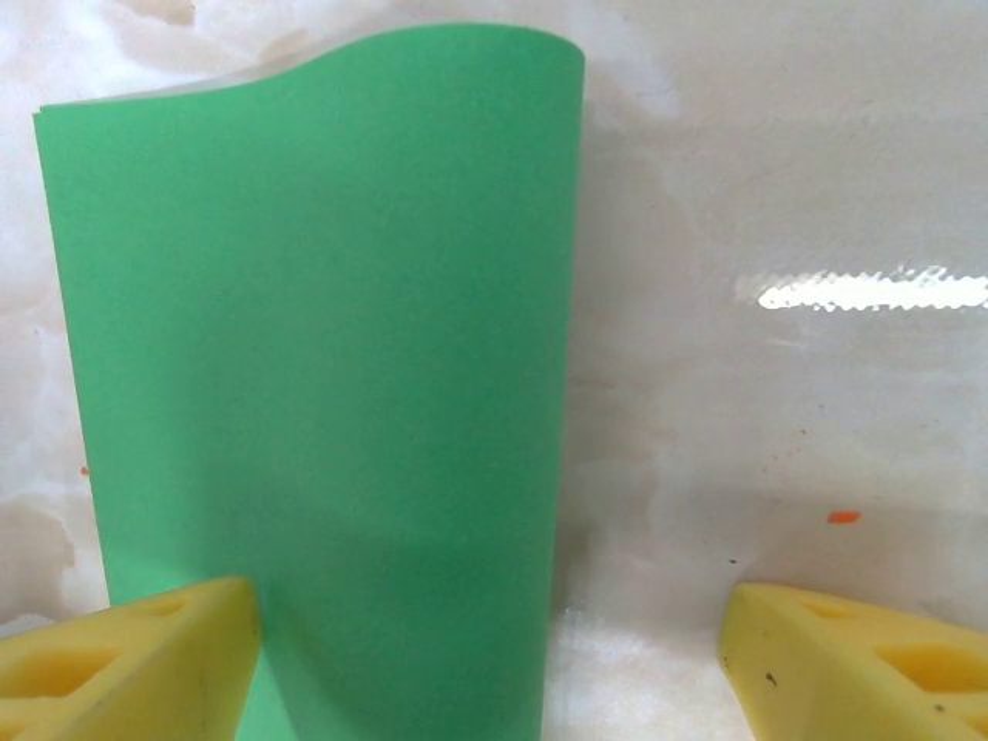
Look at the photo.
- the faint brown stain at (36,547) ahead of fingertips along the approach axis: 0.8in.
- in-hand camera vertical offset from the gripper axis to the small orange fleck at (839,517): 0.7in up.
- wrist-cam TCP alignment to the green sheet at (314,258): 0.9in to the left, 2.1in up.
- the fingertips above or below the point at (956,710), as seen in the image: Above.
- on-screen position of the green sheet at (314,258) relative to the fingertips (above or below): Above.
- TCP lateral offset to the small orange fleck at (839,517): 1.9in to the right.
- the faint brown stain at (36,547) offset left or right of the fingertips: 3.5in to the left.
